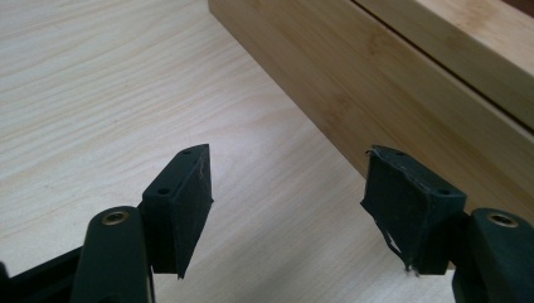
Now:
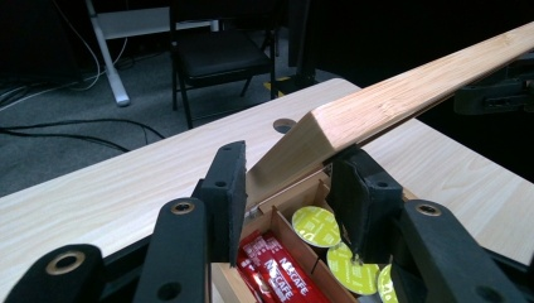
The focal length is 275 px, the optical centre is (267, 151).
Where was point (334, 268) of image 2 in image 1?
out of view
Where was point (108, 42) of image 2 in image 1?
out of view
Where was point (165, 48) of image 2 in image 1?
out of view
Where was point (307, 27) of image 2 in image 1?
out of view
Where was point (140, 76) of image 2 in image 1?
out of view
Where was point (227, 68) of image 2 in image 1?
out of view
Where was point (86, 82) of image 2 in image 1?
out of view
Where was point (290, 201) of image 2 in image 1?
out of view
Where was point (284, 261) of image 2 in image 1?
out of view
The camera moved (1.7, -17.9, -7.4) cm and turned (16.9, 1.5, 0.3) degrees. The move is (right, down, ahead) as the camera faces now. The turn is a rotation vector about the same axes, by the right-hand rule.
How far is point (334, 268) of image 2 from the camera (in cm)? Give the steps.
Match in image 1: out of view, so can't triangulate
Depth by eye ≈ 24.7 cm
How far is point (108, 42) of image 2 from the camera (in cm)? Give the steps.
Match in image 1: out of view, so can't triangulate
Depth by eye ≈ 177.3 cm
